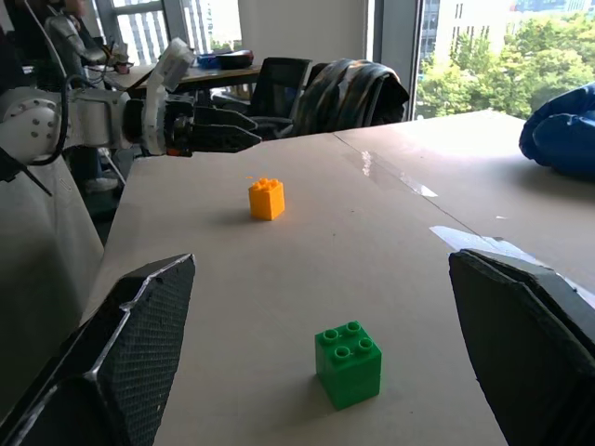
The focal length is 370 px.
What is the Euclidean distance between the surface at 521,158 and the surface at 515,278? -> In the real scene, the surface at 521,158 and the surface at 515,278 are separated by 59.4 cm, point to point.
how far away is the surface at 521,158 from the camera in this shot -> The camera is separated from the surface at 521,158 by 56.9 cm.
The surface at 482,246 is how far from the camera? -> The camera is separated from the surface at 482,246 by 36.8 cm.
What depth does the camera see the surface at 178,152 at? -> The distance from the camera to the surface at 178,152 is 40.6 cm.
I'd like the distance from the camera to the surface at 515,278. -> The camera is separated from the surface at 515,278 by 7.5 cm.
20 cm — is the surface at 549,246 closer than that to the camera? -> No.
